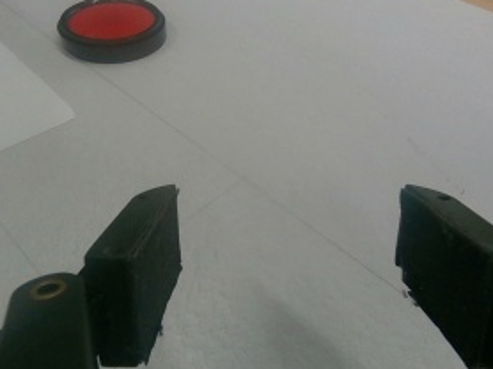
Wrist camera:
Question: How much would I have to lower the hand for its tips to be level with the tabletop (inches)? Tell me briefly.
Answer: The drop is 1.9 inches.

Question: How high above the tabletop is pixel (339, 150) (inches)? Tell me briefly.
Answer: It's 0.0 inches up.

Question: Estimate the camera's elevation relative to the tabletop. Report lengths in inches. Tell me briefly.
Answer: The camera is at 5.4 inches.

